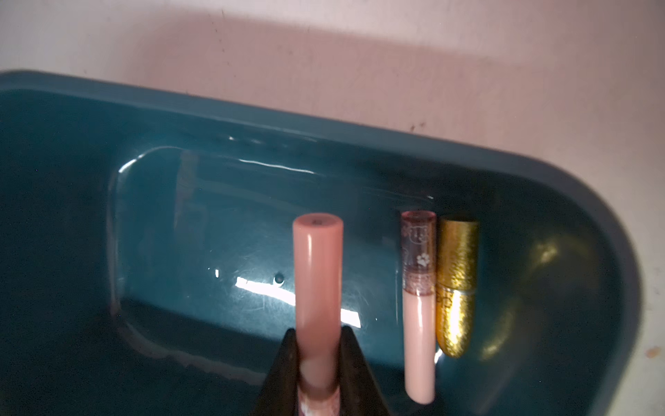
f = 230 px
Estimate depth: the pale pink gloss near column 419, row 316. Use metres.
0.132 meters or so.
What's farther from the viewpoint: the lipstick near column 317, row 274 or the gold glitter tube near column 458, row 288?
The gold glitter tube is further away.
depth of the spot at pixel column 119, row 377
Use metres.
It's about 0.151 meters away.
